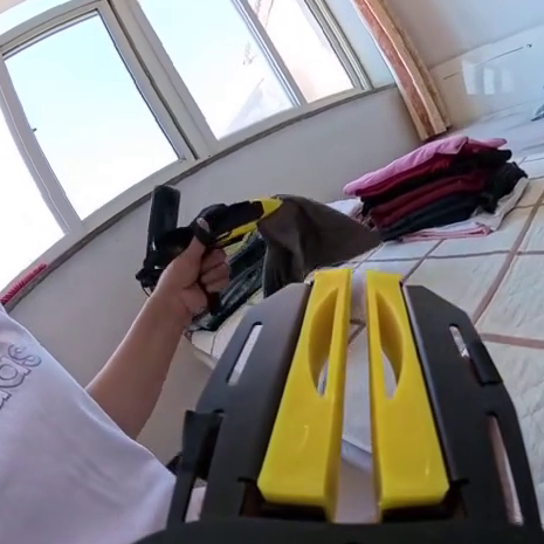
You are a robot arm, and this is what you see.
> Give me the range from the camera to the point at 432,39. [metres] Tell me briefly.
It's about 1.97 m away.
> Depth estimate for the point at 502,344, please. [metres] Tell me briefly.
About 0.30 m from the camera.
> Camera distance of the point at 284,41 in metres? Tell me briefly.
I'd say 2.05 m.
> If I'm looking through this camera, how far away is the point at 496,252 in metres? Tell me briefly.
I'd say 0.47 m.
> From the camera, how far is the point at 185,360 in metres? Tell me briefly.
Around 1.47 m.
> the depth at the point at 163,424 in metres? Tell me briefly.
Approximately 1.41 m.
